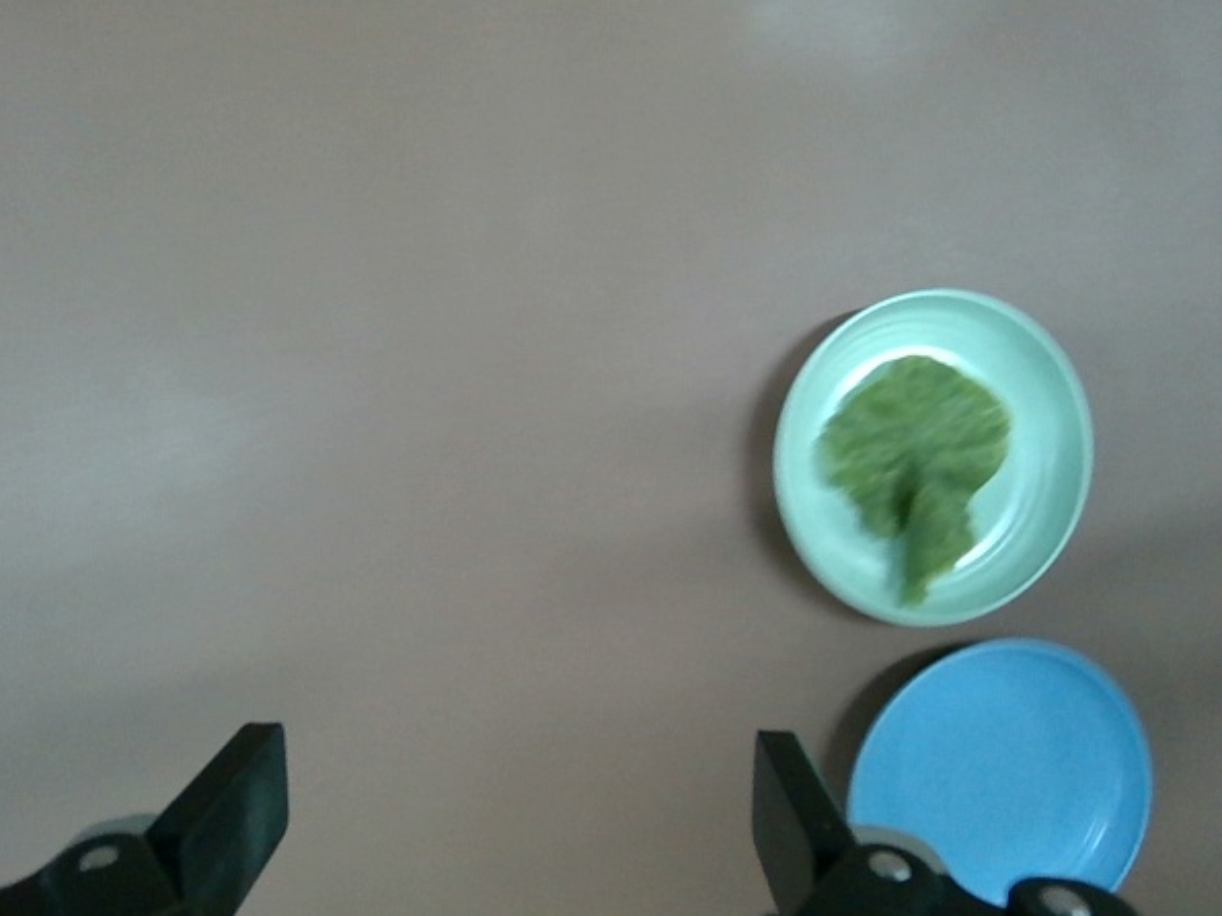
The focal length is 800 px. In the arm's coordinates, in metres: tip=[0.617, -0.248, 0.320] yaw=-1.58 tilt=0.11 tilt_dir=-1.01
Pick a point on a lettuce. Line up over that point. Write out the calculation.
Lettuce: at (910, 444)
Where the gripper would land: (507, 555)
Gap right in the image: about 0.246 m
Gap up in the image: about 0.062 m
Image right, in the arm's axes = (cos(yaw), sin(yaw)) = (cos(-1.58), sin(-1.58)) = (-0.009, -1.000)
Image up, in the arm's axes = (-sin(yaw), cos(yaw)) = (1.000, -0.009)
Move = gap right * image right + gap up * image up = 0.246 * (-0.009, -1.000) + 0.062 * (1.000, -0.009) = (0.060, -0.247) m
Target = tip + move = (0.617, -0.248) + (0.060, -0.247) = (0.677, -0.495) m
Distance to move = sqrt(0.060^2 + (-0.247)^2) = 0.254 m
Lined up to begin with (within 0.02 m)? 0.254 >= 0.02, so no
